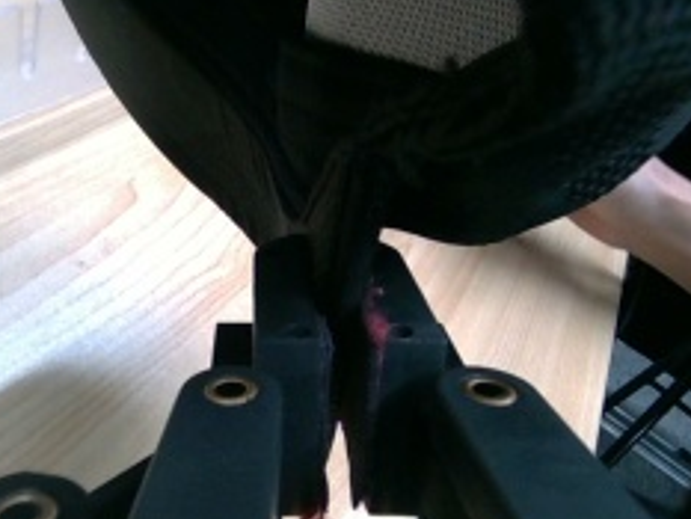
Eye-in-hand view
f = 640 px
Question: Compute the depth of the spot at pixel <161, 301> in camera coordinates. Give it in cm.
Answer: 28 centimetres

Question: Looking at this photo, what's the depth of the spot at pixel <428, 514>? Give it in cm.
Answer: 8 centimetres

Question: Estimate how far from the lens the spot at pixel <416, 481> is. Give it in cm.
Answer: 9 centimetres

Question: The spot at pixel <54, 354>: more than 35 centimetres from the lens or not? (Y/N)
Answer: N

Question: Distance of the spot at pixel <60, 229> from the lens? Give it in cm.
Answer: 28 centimetres

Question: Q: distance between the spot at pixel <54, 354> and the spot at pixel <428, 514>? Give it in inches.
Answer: 8 inches

